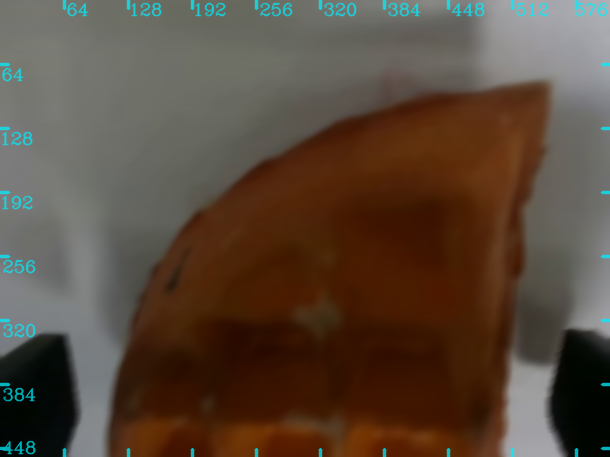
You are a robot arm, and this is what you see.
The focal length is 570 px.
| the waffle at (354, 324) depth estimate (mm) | 94 |
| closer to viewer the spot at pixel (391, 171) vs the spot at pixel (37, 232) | spot at pixel (391, 171) |
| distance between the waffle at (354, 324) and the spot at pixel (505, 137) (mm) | 37 |
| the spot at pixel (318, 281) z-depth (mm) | 91 |
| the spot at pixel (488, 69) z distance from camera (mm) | 105 |
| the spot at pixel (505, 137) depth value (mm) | 83 |
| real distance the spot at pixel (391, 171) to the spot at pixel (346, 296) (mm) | 21 |
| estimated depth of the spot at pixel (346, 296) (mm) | 92 |
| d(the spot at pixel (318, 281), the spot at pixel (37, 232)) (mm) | 82 |
